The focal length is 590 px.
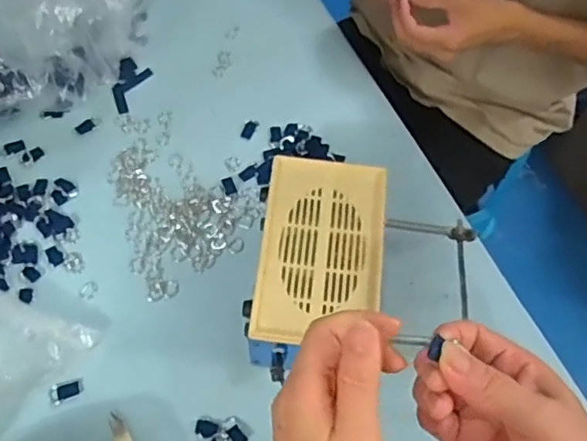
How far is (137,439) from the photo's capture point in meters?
0.56

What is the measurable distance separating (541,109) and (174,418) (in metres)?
0.66

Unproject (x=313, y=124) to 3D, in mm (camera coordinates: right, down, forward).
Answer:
(24, -117, 715)

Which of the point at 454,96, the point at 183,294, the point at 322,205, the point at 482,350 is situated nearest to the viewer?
the point at 482,350

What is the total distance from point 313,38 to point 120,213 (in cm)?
32.9

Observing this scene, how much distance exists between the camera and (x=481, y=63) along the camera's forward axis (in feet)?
2.83

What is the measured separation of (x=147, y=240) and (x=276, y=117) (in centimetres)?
21.5

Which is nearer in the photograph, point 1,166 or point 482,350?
point 482,350

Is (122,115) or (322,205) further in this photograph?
(122,115)

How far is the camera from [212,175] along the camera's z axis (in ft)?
2.25

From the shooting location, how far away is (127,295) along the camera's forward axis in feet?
2.04

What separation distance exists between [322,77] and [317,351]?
495 millimetres

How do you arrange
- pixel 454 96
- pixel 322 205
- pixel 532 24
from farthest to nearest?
pixel 454 96, pixel 532 24, pixel 322 205

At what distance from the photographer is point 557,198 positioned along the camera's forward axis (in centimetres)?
144.4

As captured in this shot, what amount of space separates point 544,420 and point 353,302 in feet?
0.76

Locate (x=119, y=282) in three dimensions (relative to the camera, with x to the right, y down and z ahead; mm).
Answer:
(-186, 66, 627)

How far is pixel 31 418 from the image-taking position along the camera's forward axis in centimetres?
55.7

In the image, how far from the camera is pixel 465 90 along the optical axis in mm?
886

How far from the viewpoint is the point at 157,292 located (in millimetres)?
626

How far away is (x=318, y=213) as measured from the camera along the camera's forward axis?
0.55 m

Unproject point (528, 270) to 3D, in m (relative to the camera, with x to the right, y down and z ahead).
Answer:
(0.563, 0.119, 1.407)

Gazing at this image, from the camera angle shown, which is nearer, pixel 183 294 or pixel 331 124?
pixel 183 294

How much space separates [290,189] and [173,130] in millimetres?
226
